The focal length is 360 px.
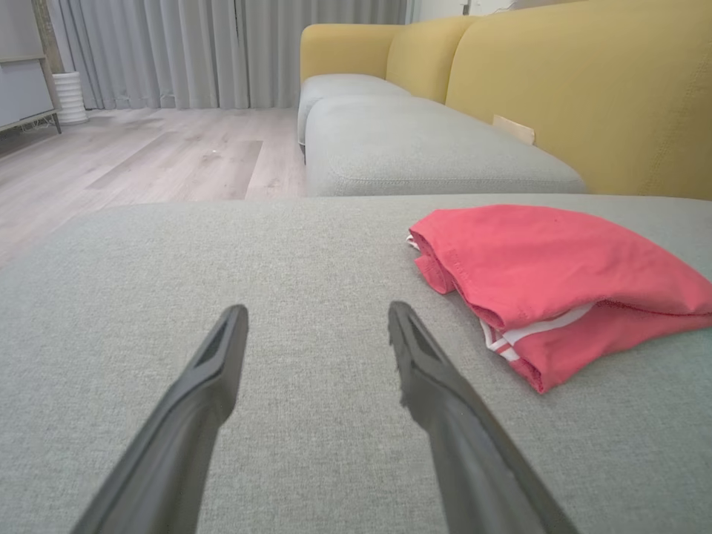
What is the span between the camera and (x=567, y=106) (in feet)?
3.012

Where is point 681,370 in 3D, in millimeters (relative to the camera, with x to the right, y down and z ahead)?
(220, 70, 257)

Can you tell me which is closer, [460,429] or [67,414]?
[460,429]

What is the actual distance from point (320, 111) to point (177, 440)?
56.00 inches

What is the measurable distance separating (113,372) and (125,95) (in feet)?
13.602

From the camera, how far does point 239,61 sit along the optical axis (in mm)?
3344

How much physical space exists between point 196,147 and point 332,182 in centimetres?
182.1

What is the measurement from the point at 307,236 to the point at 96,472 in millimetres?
265

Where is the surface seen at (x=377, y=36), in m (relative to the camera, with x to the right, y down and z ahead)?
(0.143, -1.625, 2.616)

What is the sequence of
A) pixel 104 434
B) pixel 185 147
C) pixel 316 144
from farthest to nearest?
pixel 185 147, pixel 316 144, pixel 104 434

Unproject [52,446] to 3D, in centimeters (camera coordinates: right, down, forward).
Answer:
(-16.8, 10.0, 17.4)

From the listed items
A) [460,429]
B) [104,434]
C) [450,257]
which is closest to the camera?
[460,429]

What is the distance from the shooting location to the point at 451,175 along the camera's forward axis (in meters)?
0.735

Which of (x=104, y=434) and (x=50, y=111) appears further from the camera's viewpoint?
(x=50, y=111)

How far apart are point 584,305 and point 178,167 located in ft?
6.418

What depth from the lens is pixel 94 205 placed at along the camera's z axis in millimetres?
1339

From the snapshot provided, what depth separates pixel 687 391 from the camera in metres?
0.244

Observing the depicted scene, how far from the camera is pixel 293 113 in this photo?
3.251 m

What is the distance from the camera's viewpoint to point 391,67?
8.305ft

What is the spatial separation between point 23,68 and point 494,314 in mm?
3055

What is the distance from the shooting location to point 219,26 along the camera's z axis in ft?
10.417

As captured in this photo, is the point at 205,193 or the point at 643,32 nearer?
the point at 643,32

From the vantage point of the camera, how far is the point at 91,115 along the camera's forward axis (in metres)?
3.021
